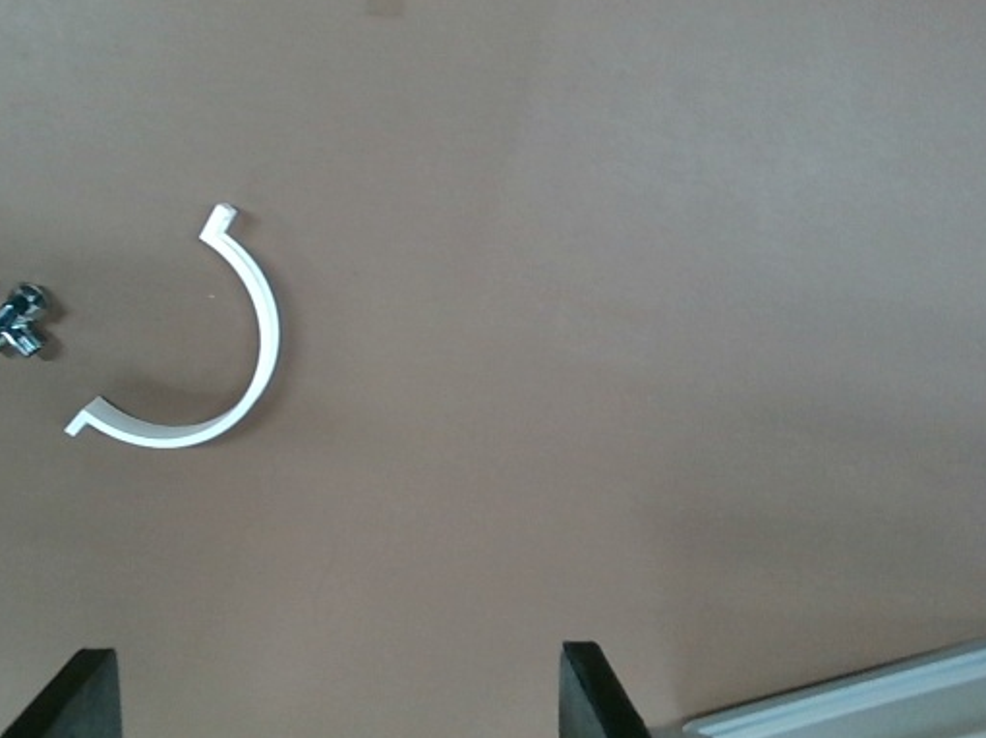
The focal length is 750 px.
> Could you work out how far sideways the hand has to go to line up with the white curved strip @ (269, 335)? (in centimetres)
left by 7.2cm
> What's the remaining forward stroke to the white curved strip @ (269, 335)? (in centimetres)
~35.1cm
